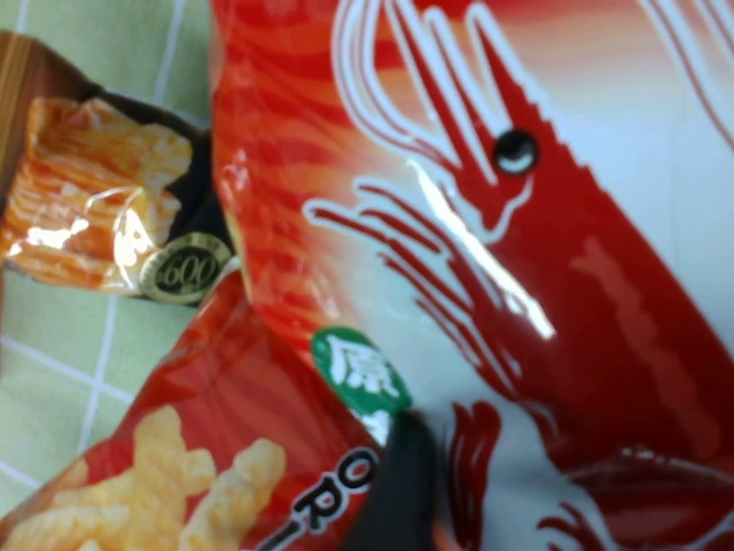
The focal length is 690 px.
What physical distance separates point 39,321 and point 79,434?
35 millimetres

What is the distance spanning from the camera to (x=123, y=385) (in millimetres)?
197

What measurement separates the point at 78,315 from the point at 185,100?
0.222ft

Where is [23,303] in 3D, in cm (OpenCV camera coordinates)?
(-9.9, 0.3, 20.4)

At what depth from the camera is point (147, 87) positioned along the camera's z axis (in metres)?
0.187

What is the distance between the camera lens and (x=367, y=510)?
8.4cm

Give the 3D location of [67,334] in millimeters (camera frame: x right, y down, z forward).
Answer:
(-85, 12, 201)

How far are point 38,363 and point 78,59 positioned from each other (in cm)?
8.7

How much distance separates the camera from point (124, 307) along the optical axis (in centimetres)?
19.4

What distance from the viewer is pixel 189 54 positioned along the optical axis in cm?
18.2

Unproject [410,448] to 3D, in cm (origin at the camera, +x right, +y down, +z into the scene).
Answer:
(0.6, 2.2, 9.6)

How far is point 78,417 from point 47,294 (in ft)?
0.120

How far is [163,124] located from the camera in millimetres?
164

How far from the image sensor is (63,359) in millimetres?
202

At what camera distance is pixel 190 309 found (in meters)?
0.189

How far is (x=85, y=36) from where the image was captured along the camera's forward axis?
18.7 centimetres

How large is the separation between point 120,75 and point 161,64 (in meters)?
0.012
